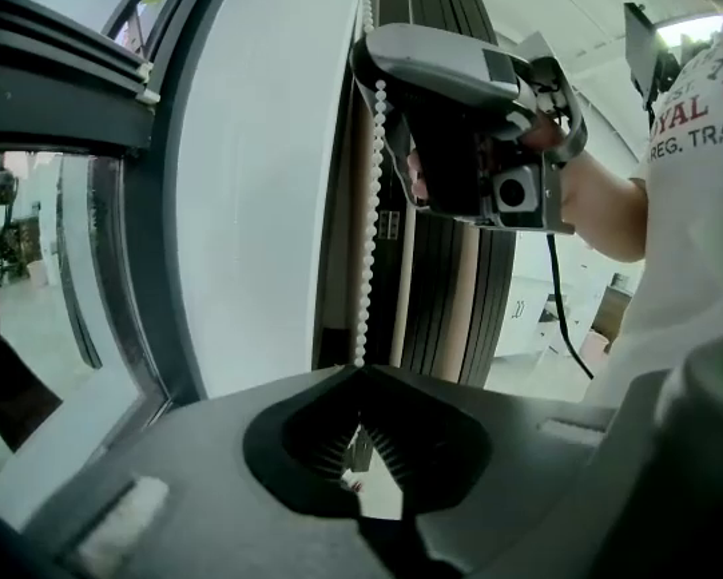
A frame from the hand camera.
Input: how far away is the point at (301, 99) from the camera in this shot
Tell me briefly.
Output: Roughly 20.8 centimetres from the viewpoint.
Input: The point at (310, 284) — depth? Tell me briefly.
Output: Close to 31.7 centimetres.
Input: Which of the point at (207, 209) or the point at (496, 189) is the shorter distance from the camera? Tell me briefly.
Output: The point at (496, 189), by the look of it.
Input: For the point at (193, 195) and the point at (187, 345), whose distance to the camera is larger? Tell me briefly.
Output: The point at (187, 345).
Input: is the point at (231, 181) closer than 10 centimetres to the camera
True or false?
Output: false
Input: If you stretched a string from the point at (310, 284) straight to the point at (187, 345), how long would it be? Tell me briefly.
Output: Straight line: 31.0 centimetres.
